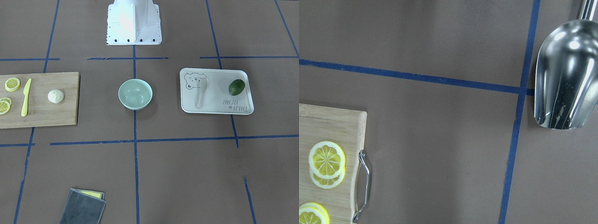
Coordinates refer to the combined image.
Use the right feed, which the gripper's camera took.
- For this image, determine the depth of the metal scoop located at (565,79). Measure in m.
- 0.291 m.
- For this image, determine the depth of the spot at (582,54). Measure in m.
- 0.280 m.
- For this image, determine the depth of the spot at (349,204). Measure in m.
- 0.340 m.
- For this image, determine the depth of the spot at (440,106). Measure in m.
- 0.337 m.
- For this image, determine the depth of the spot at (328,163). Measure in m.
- 0.332 m.
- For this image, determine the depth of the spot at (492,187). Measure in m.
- 0.332 m.
